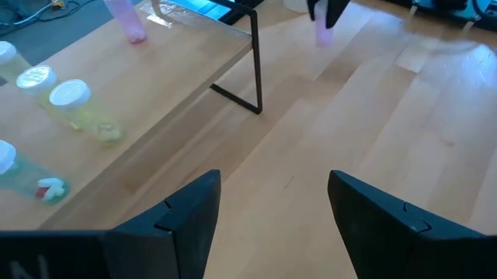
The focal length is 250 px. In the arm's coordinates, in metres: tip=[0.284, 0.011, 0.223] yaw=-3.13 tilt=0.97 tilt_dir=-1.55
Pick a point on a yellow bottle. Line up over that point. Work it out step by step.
Yellow bottle: pixel (14, 65)
Where the gripper would land: (261, 270)
Offset right in the picture ~ -0.231 m
Offset up in the picture ~ 0.145 m
Picture right, in the arm's axes = (cos(yaw), sin(yaw)) = (cos(-3.13), sin(-3.13)) = (-1.000, -0.012)
Picture up, in the arm's axes = (-sin(yaw), cos(yaw)) = (0.012, -1.000)
Move = offset right * picture right + offset up * picture up = -0.231 * (-1.000, -0.012) + 0.145 * (0.012, -1.000) = (0.233, -0.142) m
Target = tip + move = (0.284, 0.011) + (0.233, -0.142) = (0.517, -0.131) m
Length of the move = sqrt(0.233**2 + (-0.142)**2) = 0.273 m
Already lined up (within 0.02 m)? 0.273 >= 0.02, so no
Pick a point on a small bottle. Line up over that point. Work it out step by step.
Small bottle: pixel (71, 99)
Where the gripper would land: (261, 270)
Offset right in the picture ~ -0.144 m
Offset up in the picture ~ 0.085 m
Picture right, in the arm's axes = (cos(yaw), sin(yaw)) = (cos(-3.13), sin(-3.13)) = (-1.000, -0.012)
Picture up, in the arm's axes = (-sin(yaw), cos(yaw)) = (0.012, -1.000)
Move = offset right * picture right + offset up * picture up = -0.144 * (-1.000, -0.012) + 0.085 * (0.012, -1.000) = (0.145, -0.083) m
Target = tip + move = (0.284, 0.011) + (0.145, -0.083) = (0.429, -0.072) m
Length of the move = sqrt(0.145**2 + (-0.083)**2) = 0.167 m
Already lined up (within 0.02 m)? 0.167 >= 0.02, so no
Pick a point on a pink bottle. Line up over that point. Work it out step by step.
Pink bottle: pixel (137, 31)
Where the gripper would land: (261, 270)
Offset right in the picture ~ -0.151 m
Offset up in the picture ~ 0.241 m
Picture right, in the arm's axes = (cos(yaw), sin(yaw)) = (cos(-3.13), sin(-3.13)) = (-1.000, -0.012)
Picture up, in the arm's axes = (-sin(yaw), cos(yaw)) = (0.012, -1.000)
Move = offset right * picture right + offset up * picture up = -0.151 * (-1.000, -0.012) + 0.241 * (0.012, -1.000) = (0.154, -0.239) m
Target = tip + move = (0.284, 0.011) + (0.154, -0.239) = (0.438, -0.228) m
Length of the move = sqrt(0.154**2 + (-0.239)**2) = 0.284 m
Already lined up (within 0.02 m)? 0.284 >= 0.02, so no
